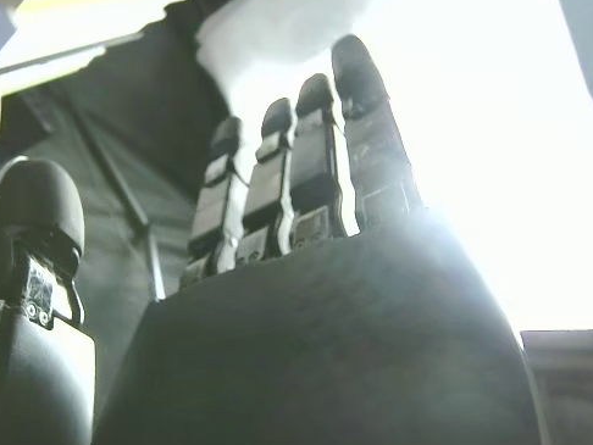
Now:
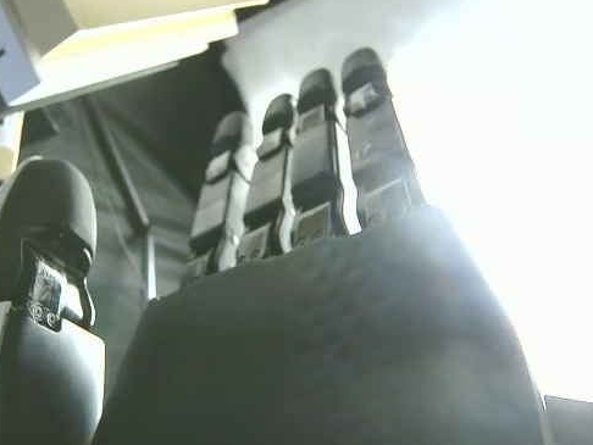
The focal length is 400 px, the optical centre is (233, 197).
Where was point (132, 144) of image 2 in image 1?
[123, 148]
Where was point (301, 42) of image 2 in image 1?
[268, 27]
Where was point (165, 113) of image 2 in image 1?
[151, 116]
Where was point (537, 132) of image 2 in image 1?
[498, 75]
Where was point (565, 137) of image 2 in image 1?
[524, 76]
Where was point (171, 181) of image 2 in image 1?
[165, 179]
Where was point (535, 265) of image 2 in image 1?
[519, 205]
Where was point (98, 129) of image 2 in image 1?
[88, 137]
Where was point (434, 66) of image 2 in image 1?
[393, 29]
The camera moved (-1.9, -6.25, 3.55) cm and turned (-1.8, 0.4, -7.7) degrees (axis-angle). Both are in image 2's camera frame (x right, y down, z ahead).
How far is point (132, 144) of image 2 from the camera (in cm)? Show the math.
In image 1: (123, 148)
Lens distortion: small
Corrected for the turn = (123, 148) rotated by (1.8, -0.4, 7.7) degrees = (128, 121)
Parallax in y = 121 - 144 = -23 px
Pixels from centre = 121 - 197 = -76 px
Depth = (focal length * move down - pixels from centre * move ahead) / parallax = (400 * (-6.25) - (-76) * 3.55) / (-23) = (-2500 - (-269.8)) / (-23) = -2230.2 / (-23) = 97.0 cm
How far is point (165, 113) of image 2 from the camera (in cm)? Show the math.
In image 1: (151, 116)
Lens distortion: small
Corrected for the turn = (151, 116) rotated by (1.8, -0.4, 7.7) degrees = (160, 92)
Parallax in y = 92 - 113 = -21 px
Pixels from centre = 92 - 197 = -105 px
Depth = (focal length * move down - pixels from centre * move ahead) / parallax = (400 * (-6.25) - (-105) * 3.55) / (-21) = (-2500 - (-372.75)) / (-21) = -2127.25 / (-21) = 101.3 cm
